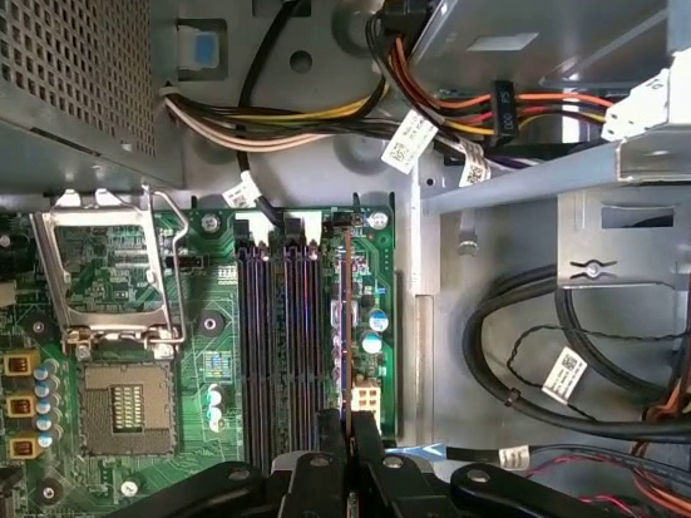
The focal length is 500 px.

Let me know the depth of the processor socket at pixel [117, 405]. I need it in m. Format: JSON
{"result_m": 0.218}
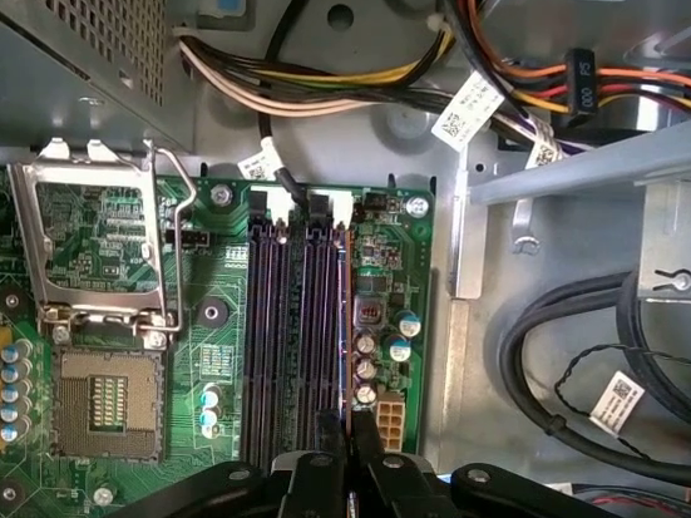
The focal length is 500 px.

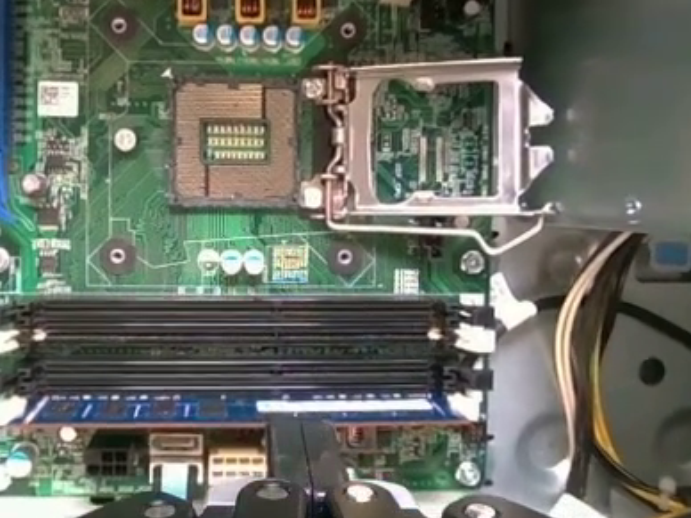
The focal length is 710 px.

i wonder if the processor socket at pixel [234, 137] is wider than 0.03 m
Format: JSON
{"result": true}
